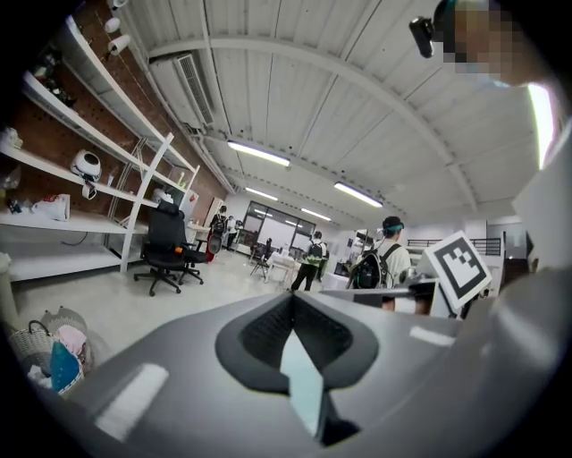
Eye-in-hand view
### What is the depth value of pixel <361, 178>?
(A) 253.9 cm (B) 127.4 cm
A

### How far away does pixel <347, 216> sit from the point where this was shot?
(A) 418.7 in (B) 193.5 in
B

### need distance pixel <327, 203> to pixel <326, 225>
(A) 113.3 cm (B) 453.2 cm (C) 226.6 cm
A

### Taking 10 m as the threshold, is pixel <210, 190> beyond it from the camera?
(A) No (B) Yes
A

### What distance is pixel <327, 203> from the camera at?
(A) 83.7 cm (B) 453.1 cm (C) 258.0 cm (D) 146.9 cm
B

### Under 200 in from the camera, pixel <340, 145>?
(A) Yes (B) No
A

